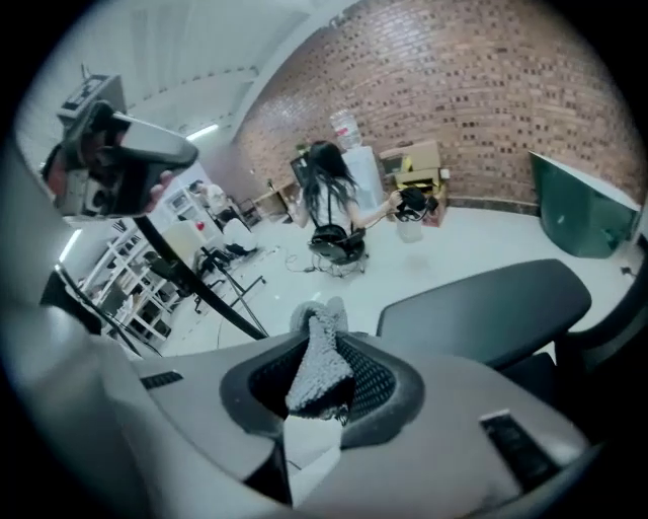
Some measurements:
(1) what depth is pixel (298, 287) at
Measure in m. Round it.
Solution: 1.58 meters from the camera.
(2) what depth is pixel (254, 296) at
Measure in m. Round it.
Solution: 1.76 meters from the camera.
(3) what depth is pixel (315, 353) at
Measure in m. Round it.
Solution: 0.09 meters from the camera.
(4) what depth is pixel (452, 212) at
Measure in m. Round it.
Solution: 1.41 meters from the camera.
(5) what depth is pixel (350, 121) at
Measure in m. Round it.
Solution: 1.38 meters from the camera.
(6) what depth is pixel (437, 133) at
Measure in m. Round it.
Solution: 1.09 meters from the camera.
